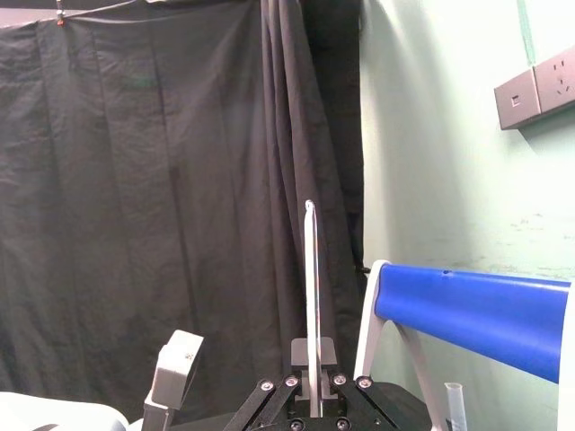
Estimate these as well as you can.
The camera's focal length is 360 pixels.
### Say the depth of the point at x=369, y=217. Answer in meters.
Approximately 1.349 meters.

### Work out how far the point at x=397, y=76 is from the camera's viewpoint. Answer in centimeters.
Approximately 106.5 centimeters.

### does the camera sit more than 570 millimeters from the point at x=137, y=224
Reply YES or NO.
YES.

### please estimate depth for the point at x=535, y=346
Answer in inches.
Approximately 10.0 inches.

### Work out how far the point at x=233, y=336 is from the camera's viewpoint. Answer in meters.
Approximately 1.138 meters.

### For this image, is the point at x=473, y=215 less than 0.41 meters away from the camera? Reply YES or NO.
NO.

